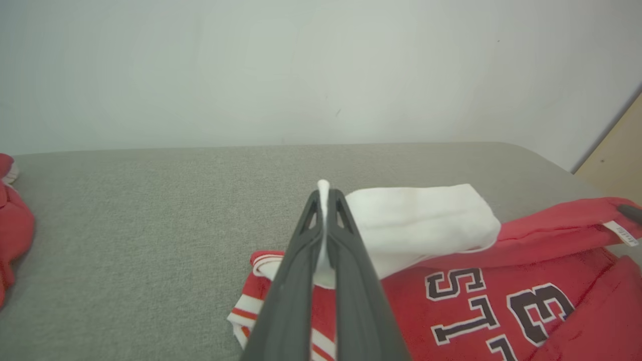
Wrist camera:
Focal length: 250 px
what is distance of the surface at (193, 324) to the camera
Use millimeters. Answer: Roughly 158 mm
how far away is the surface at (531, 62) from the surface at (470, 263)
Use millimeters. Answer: Roughly 724 mm
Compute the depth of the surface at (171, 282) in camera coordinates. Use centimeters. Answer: Roughly 17.6 cm
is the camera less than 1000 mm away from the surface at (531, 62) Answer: Yes
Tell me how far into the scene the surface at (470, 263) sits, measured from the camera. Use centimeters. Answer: Roughly 22.8 cm
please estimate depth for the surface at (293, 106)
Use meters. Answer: Roughly 0.502 m
